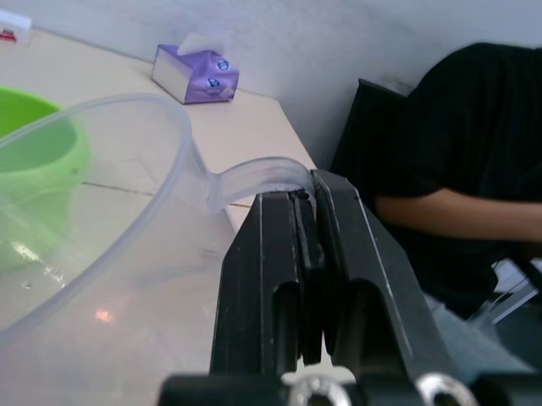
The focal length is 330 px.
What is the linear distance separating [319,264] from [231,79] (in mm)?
584

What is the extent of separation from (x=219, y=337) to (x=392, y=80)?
2.914ft

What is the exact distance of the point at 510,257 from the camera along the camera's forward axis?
0.725m

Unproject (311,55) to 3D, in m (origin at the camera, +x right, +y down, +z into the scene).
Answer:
(0.090, -0.324, 0.727)

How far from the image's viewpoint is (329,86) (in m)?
0.791

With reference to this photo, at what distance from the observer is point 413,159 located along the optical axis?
2.069ft

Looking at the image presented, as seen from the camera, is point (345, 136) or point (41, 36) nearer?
point (41, 36)

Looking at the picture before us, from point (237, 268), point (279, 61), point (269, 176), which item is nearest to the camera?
point (237, 268)

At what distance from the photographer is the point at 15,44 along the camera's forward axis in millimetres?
480

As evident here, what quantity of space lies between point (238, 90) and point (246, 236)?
70.7 centimetres

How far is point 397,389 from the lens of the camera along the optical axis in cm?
5.2

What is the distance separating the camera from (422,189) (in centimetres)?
63.0

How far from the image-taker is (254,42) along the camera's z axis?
66.1 cm

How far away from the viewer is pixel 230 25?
623 mm

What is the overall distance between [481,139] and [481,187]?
96mm

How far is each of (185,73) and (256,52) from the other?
0.216 metres

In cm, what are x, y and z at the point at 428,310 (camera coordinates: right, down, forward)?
(3.0, 2.0, 6.1)

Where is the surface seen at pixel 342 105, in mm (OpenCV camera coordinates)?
(182, -243, 830)

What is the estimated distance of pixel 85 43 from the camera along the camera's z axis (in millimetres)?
568

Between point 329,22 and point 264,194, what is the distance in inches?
28.91

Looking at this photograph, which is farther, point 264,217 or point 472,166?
point 472,166

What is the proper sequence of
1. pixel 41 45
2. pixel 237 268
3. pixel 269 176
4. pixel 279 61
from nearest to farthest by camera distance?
pixel 237 268 < pixel 269 176 < pixel 41 45 < pixel 279 61
